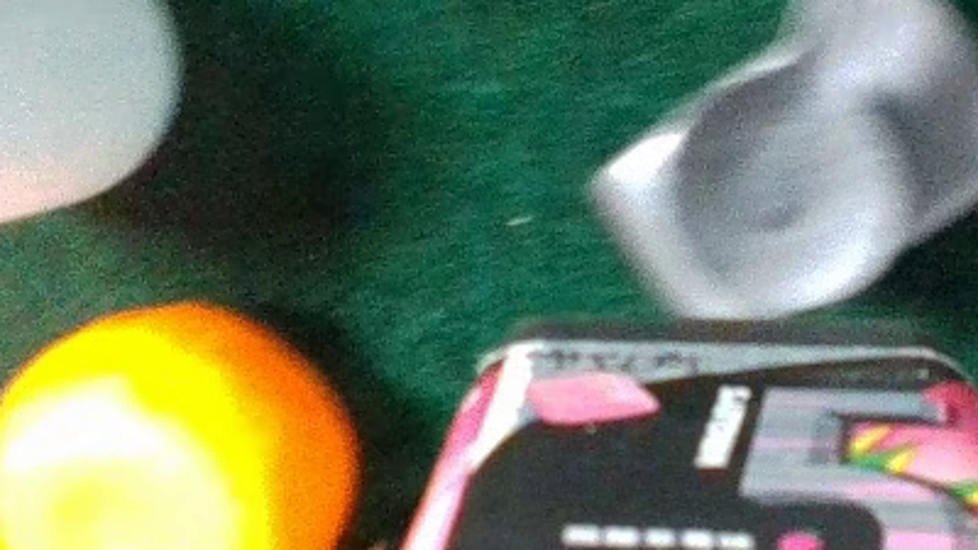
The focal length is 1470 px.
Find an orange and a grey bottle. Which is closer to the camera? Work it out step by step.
Orange: pixel (160, 468), depth ≈ 30.2 cm
Grey bottle: pixel (820, 143), depth ≈ 23.1 cm
Compare the depths: 23.1 < 30.2
Closer to the camera: grey bottle
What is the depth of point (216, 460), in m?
0.300
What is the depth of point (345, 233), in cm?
34.7
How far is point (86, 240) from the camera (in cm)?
36.0
